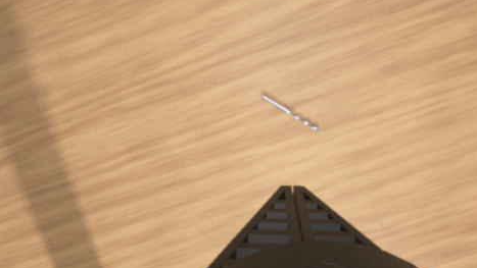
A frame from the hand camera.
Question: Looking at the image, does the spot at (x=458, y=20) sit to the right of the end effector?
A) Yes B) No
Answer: A

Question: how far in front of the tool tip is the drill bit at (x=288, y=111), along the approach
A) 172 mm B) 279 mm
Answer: A

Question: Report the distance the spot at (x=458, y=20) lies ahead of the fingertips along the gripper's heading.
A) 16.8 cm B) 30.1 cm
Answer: A

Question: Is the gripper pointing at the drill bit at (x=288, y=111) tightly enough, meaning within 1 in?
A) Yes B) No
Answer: A

